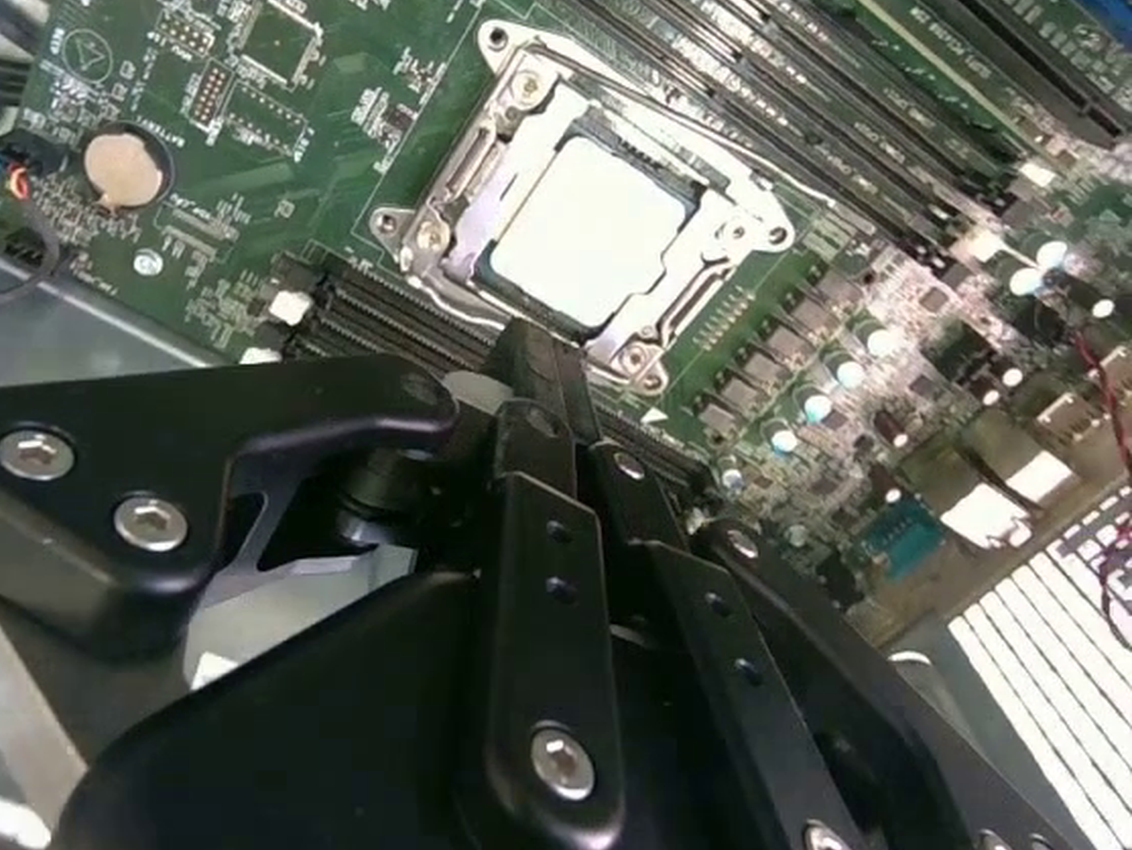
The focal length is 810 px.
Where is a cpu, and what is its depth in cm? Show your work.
Pixel: (594, 230)
Endpoints: (546, 304), (637, 170)
Apparent size = sqrt((637 - 546)**2 + (304 - 170)**2) = 162 px
True size ~ 4.4 cm
Depth = focal length * true size / apparent size = 810 * 4.4 / 162 = 22.0 cm
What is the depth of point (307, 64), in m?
0.205
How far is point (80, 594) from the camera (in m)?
0.065
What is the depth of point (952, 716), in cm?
23.9
